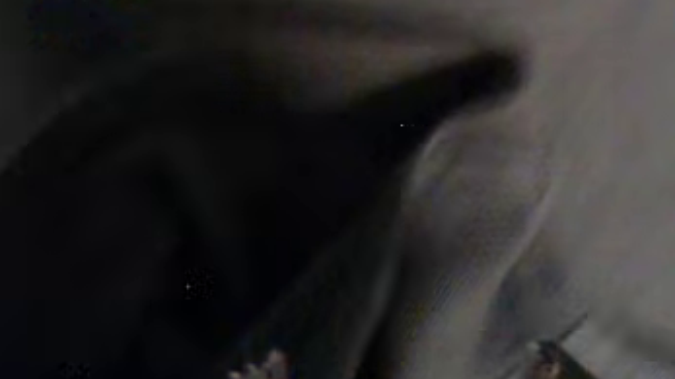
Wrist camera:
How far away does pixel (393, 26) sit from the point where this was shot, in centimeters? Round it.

14 centimeters.

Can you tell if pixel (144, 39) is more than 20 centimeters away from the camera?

No.

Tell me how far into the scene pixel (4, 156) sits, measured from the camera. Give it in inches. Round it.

6 inches.

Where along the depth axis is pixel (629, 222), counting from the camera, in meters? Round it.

0.14 meters.

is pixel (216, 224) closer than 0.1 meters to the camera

No.

